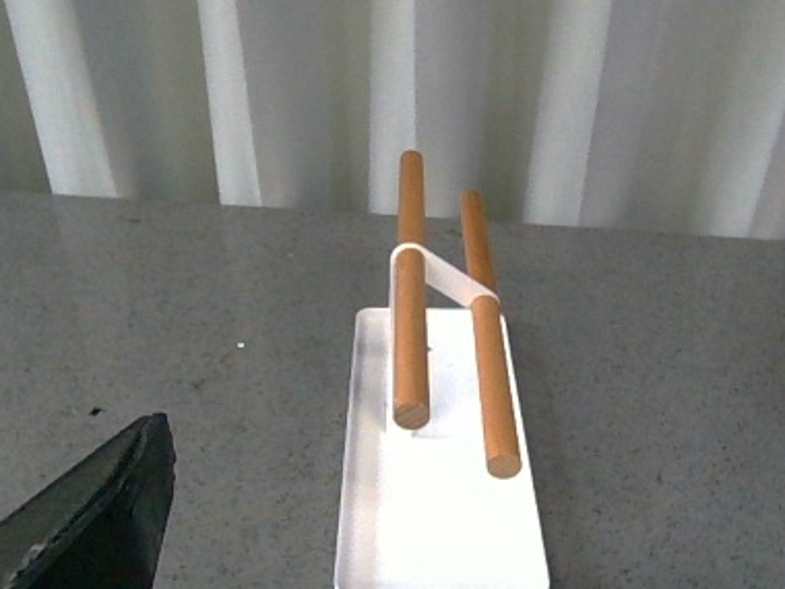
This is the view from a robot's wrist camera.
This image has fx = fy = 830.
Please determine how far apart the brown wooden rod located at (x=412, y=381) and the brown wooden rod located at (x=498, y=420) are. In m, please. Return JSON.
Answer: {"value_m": 0.052}
